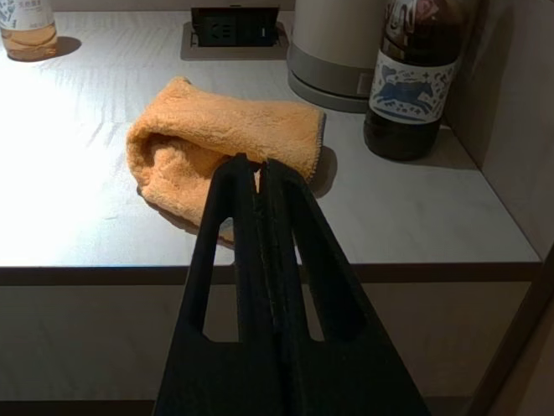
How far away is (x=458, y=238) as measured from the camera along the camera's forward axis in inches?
16.67

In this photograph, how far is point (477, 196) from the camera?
462 mm

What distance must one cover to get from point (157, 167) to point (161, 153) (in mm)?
12

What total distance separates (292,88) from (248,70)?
66 mm

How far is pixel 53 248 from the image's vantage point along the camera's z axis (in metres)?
0.378

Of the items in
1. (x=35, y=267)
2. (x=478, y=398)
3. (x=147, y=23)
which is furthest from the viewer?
(x=147, y=23)

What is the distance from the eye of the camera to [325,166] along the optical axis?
1.585ft

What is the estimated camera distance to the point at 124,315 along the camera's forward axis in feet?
1.305

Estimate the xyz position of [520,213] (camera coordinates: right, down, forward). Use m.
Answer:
(0.185, 0.004, 0.436)

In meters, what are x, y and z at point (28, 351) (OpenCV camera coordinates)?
(-0.198, 0.114, 0.413)

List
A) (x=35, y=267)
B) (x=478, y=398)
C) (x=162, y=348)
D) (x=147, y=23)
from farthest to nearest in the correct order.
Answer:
1. (x=147, y=23)
2. (x=478, y=398)
3. (x=162, y=348)
4. (x=35, y=267)

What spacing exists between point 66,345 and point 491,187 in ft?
1.220

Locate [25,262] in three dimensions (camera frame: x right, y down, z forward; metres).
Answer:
(-0.178, 0.038, 0.365)

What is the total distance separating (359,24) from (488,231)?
0.219 m

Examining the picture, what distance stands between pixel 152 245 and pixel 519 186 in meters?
0.284

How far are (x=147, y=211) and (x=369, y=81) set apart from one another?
0.258 m

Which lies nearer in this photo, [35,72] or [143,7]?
[35,72]

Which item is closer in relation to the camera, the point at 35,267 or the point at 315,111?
the point at 35,267

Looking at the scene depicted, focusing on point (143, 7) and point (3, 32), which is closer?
point (3, 32)

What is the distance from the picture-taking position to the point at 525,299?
0.441 meters

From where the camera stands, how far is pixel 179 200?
40.2cm

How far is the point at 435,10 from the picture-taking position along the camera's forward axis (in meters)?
0.418

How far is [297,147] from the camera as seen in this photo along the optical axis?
1.424ft
